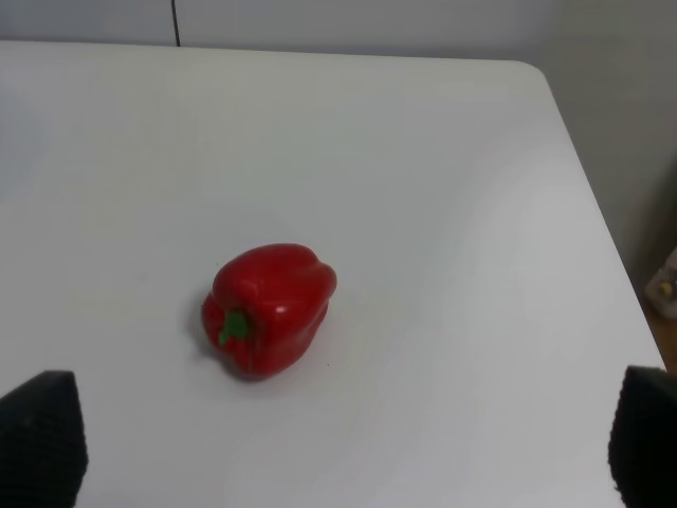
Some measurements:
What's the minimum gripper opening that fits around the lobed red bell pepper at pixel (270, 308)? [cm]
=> I'd put it at 8.8 cm.
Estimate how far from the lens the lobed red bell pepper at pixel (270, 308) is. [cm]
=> The camera is 37.2 cm from the lobed red bell pepper at pixel (270, 308).
